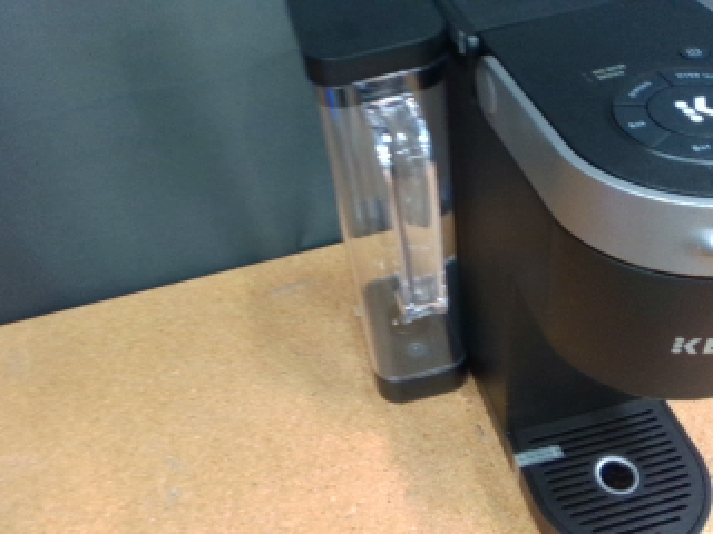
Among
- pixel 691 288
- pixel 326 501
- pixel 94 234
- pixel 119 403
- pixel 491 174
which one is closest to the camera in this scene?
pixel 691 288

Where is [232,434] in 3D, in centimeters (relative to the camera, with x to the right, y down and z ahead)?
(-10.9, 13.7, 55.4)

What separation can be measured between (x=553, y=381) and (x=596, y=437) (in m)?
0.059

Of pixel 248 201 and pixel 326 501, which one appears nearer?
pixel 326 501

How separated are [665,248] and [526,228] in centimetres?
8.5

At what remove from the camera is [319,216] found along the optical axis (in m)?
0.702

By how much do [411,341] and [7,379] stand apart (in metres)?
0.381

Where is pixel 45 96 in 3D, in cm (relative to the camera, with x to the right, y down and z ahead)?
(-26.5, -14.0, 56.7)

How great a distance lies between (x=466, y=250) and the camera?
1.487ft

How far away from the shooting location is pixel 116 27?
0.546 m

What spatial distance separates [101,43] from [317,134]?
0.198 meters

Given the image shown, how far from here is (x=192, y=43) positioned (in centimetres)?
56.7

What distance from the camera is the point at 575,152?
262 millimetres

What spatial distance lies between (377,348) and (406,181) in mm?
194

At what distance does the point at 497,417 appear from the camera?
499 mm

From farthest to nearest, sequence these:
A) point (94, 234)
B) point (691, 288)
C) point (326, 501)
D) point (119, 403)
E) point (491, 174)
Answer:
point (94, 234)
point (119, 403)
point (326, 501)
point (491, 174)
point (691, 288)

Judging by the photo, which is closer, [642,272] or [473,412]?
[642,272]

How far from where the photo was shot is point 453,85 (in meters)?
0.379

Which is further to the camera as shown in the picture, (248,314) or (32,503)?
(248,314)

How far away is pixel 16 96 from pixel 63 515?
0.335 m

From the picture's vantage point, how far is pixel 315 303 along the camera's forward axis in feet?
2.127

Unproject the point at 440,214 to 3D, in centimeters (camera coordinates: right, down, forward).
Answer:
(4.0, -2.8, 37.3)

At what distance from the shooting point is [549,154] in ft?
0.896
